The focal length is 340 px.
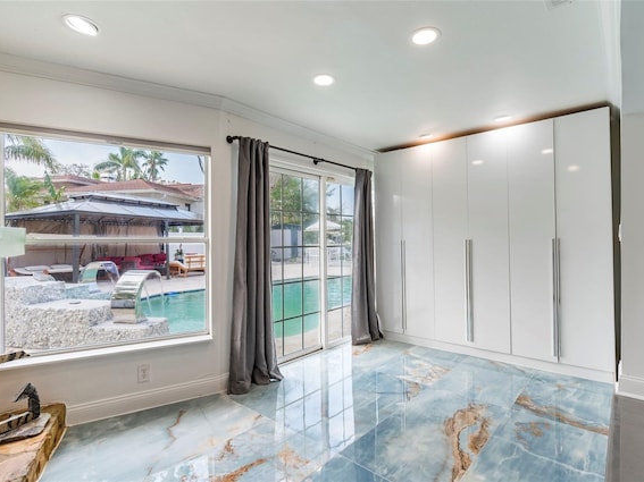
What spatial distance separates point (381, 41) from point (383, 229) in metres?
2.64

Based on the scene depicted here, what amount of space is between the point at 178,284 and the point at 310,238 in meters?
1.52

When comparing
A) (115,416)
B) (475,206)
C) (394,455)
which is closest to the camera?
(394,455)

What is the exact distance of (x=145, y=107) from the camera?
260 centimetres

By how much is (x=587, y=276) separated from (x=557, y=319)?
47 cm

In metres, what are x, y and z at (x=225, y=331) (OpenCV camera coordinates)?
(-0.82, 0.77, 2.92)

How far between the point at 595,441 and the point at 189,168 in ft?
11.2

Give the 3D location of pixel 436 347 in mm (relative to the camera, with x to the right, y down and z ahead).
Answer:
(1318, 1226, 3930)

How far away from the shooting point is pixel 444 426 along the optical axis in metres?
2.27

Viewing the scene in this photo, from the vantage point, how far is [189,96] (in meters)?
2.69

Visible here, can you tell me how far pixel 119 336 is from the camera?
2.60 meters

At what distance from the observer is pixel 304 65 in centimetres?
227

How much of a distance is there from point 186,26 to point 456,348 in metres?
3.76

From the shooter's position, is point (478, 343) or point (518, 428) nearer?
point (518, 428)

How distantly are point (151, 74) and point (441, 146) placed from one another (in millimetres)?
2911

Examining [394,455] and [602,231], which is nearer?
[394,455]

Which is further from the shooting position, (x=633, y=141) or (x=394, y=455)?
(x=633, y=141)

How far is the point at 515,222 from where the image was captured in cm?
334

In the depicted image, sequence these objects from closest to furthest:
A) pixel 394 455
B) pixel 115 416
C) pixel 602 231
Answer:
1. pixel 394 455
2. pixel 115 416
3. pixel 602 231

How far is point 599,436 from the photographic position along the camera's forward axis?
6.97ft

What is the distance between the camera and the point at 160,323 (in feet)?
9.09

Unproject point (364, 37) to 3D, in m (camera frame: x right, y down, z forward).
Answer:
(0.24, -1.16, 1.96)

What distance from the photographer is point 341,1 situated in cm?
167
